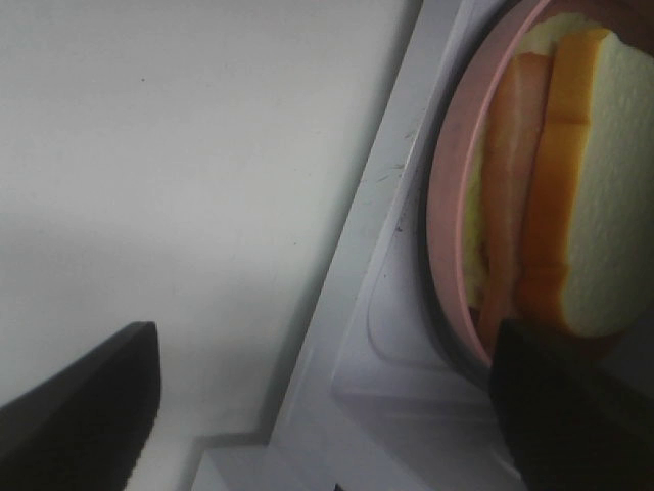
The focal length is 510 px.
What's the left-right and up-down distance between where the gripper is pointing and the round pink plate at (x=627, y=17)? right 16.9 cm / up 7.8 cm
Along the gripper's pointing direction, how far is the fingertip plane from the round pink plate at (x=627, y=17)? roughly 19.9 cm
